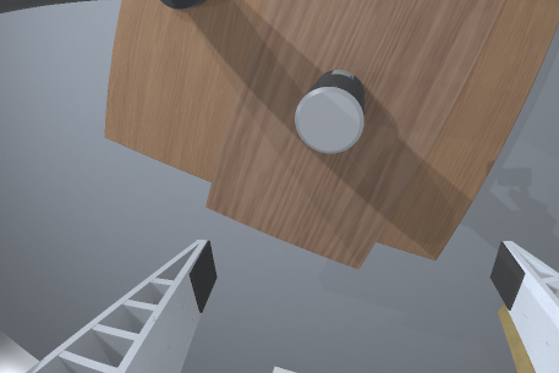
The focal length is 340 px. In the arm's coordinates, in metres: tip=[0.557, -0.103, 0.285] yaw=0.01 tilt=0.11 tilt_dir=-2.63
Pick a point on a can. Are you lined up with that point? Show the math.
Can: pixel (332, 113)
Spot straight below the gripper: (365, 83)
Gap right in the image ~ -0.029 m
Gap up in the image ~ -0.008 m
Image right, in the arm's axes = (cos(yaw), sin(yaw)) = (cos(0.01), sin(0.01)) = (1.000, 0.010)
Image up, in the arm's axes = (-sin(yaw), cos(yaw)) = (-0.010, 1.000)
Move = gap right * image right + gap up * image up = -0.029 * (1.000, 0.010) + (-0.008) * (-0.010, 1.000) = (-0.029, -0.008) m
Goal = tip + move = (0.557, -0.103) + (-0.029, -0.008) = (0.528, -0.111) m
Length of the move = sqrt((-0.029)**2 + (-0.008)**2) = 0.030 m
Lined up (within 0.02 m)? 0.030 >= 0.02, so no
